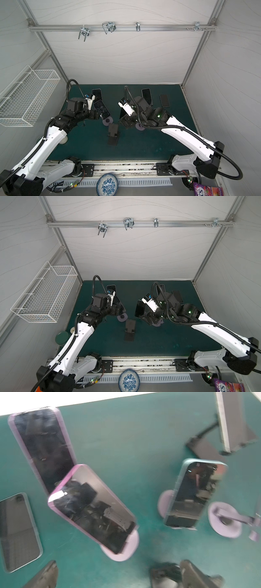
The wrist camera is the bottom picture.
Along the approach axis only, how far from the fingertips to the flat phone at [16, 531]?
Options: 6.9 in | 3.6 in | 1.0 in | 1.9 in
6.9 in

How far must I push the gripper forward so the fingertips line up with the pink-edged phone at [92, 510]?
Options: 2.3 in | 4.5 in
4.5 in

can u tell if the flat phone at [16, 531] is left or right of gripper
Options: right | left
left

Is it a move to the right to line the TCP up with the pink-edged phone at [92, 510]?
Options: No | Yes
No

